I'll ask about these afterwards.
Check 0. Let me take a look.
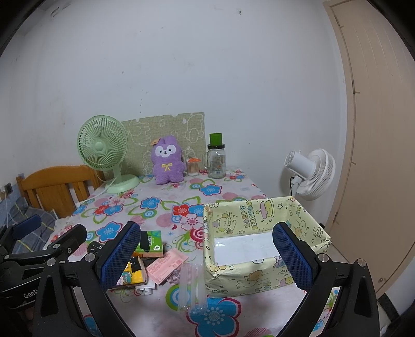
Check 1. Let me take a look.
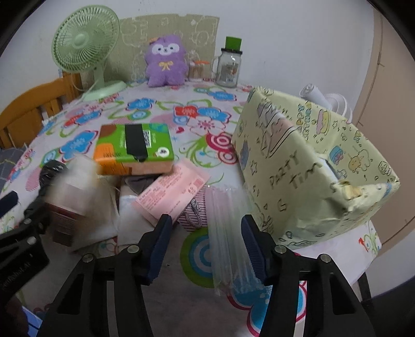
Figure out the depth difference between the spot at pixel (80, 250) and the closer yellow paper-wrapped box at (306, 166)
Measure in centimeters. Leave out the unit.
3.0
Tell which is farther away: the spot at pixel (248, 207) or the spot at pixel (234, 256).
spot at pixel (248, 207)
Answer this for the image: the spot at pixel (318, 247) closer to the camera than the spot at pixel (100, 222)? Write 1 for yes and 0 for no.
0
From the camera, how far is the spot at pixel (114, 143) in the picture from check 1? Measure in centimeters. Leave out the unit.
12.0
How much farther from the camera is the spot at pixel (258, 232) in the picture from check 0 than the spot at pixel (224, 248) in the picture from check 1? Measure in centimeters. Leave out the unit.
19.4
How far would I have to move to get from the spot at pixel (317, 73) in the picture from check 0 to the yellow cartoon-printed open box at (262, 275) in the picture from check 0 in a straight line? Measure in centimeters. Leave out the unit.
112.9
